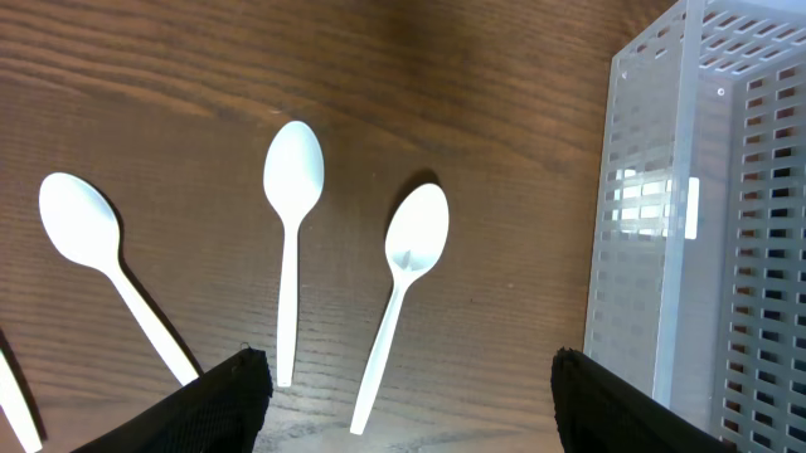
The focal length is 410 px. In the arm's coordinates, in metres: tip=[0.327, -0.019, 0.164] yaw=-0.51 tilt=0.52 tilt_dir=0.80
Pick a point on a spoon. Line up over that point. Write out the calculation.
Spoon: at (79, 220)
Going straight down, the gripper lands at: (364, 291)
Error right in the picture ≈ -0.173 m
Error up in the picture ≈ 0.043 m
Picture right, in the arm's axes = (cos(yaw), sin(yaw)) = (cos(-0.51), sin(-0.51)) = (0.873, -0.488)
Picture up, in the arm's axes = (-sin(yaw), cos(yaw)) = (0.488, 0.873)
Move = error right × picture right + error up × picture up = -0.173 × (0.873, -0.488) + 0.043 × (0.488, 0.873) = (-0.130, 0.122) m
New position = tip + move = (0.327, -0.019) + (-0.130, 0.122) = (0.197, 0.103) m
Length of the move = √((-0.130)² + 0.122²) = 0.178 m
Already lined up (within 0.02 m)? 0.178 ≥ 0.02, so no
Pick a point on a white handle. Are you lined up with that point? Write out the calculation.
White handle: at (158, 334)
Going straight down, the gripper lands at: (364, 291)
Error right in the picture ≈ -0.126 m
Error up in the picture ≈ -0.026 m
Picture right, in the arm's axes = (cos(yaw), sin(yaw)) = (cos(-0.51), sin(-0.51)) = (0.873, -0.488)
Picture up, in the arm's axes = (-sin(yaw), cos(yaw)) = (0.488, 0.873)
Move = error right × picture right + error up × picture up = -0.126 × (0.873, -0.488) + (-0.026) × (0.488, 0.873) = (-0.123, 0.039) m
New position = tip + move = (0.327, -0.019) + (-0.123, 0.039) = (0.204, 0.020) m
Length of the move = √((-0.123)² + 0.039²) = 0.129 m
Lined up (within 0.02 m)? 0.129 ≥ 0.02, so no
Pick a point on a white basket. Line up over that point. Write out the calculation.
White basket: at (695, 331)
Going straight down, the gripper lands at: (364, 291)
Error right in the picture ≈ 0.245 m
Error up in the picture ≈ -0.031 m
Picture right, in the arm's axes = (cos(yaw), sin(yaw)) = (cos(-0.51), sin(-0.51)) = (0.873, -0.488)
Picture up, in the arm's axes = (-sin(yaw), cos(yaw)) = (0.488, 0.873)
Move = error right × picture right + error up × picture up = 0.245 × (0.873, -0.488) + (-0.031) × (0.488, 0.873) = (0.199, -0.147) m
New position = tip + move = (0.327, -0.019) + (0.199, -0.147) = (0.526, -0.166) m
Length of the move = √(0.199² + (-0.147)²) = 0.247 m
Already lined up (within 0.02 m)? 0.247 ≥ 0.02, so no
